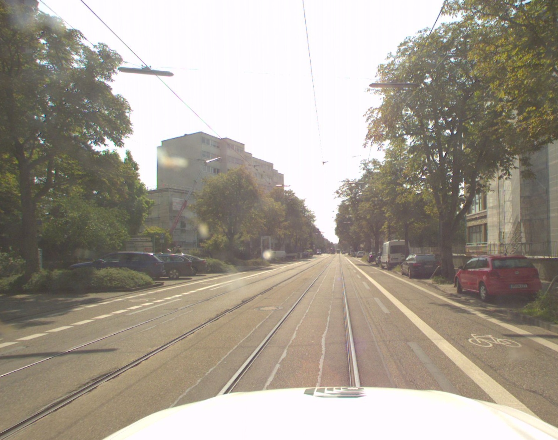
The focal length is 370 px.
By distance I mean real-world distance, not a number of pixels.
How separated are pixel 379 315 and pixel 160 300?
779cm

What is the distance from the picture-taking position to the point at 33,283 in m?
15.3

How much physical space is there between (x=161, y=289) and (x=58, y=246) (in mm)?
14222

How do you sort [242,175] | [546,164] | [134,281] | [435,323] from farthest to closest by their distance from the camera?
[242,175] → [546,164] → [134,281] → [435,323]

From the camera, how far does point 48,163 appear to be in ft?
56.7

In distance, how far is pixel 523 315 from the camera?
295 inches

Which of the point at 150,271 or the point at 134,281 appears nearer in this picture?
the point at 134,281

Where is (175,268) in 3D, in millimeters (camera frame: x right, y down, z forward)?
(-5832, 2891, 22445)

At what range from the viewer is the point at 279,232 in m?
61.7

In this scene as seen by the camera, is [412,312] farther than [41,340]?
Yes

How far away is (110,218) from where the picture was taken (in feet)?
84.8

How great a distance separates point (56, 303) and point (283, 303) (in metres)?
7.62

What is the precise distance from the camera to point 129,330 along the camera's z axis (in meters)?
7.60

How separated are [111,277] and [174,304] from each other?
19.4 feet

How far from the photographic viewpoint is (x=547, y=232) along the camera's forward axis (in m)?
29.3

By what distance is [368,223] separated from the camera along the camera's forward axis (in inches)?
1853

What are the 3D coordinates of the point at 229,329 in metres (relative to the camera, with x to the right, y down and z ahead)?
(-0.92, 2.14, 7.27)

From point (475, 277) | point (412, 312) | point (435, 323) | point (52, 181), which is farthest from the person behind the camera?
point (52, 181)

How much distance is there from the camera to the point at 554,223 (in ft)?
83.3

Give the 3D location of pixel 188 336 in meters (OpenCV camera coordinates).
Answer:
(-1.62, 2.15, 6.95)

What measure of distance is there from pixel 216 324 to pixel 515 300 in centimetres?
868

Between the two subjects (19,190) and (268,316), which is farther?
(19,190)

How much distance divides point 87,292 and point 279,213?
43.1 metres
